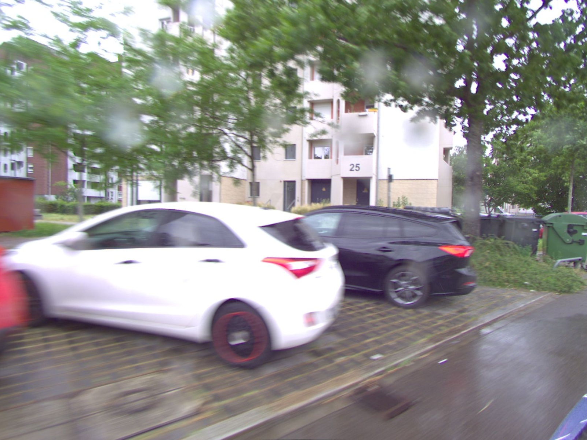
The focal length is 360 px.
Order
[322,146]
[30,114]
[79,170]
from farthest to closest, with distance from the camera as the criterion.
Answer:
[322,146]
[79,170]
[30,114]

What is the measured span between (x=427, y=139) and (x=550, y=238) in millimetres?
14751

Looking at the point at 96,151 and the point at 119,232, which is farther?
the point at 96,151

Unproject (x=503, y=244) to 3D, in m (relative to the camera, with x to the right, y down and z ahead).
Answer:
(4.94, 0.54, 8.44)

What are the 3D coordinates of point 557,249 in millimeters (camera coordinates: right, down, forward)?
(6939, 734, 9410)

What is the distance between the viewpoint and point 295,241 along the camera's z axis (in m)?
3.80

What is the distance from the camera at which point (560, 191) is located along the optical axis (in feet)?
106

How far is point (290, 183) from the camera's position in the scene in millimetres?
28054

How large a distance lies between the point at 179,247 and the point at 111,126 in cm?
906

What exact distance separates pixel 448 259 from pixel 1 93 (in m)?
6.27

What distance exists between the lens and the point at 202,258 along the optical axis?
11.6ft

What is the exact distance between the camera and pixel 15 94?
469 centimetres

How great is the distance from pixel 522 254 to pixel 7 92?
32.5 feet

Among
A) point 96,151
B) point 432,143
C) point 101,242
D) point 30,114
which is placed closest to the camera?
point 101,242

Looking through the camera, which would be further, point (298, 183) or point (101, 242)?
point (298, 183)

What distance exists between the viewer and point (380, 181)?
24243 millimetres

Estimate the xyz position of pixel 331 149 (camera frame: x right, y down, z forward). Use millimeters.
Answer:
(2701, -4747, 25382)

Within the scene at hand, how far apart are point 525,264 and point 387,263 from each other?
12.8 feet

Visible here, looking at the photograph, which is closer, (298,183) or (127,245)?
(127,245)

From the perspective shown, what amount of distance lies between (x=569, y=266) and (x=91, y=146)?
48.3 ft

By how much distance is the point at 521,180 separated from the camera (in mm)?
25231

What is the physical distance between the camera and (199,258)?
3530 mm

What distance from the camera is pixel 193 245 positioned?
3.62m
